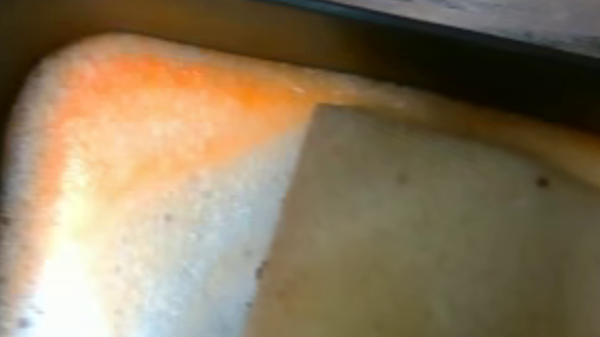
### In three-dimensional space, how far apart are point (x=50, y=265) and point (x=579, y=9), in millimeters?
98 millimeters

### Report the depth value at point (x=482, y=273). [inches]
4.0 inches

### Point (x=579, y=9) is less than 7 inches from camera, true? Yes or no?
yes

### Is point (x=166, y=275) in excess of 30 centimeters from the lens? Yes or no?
no

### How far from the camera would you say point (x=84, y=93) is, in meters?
0.118 meters

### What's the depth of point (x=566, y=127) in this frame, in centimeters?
10.3 centimeters

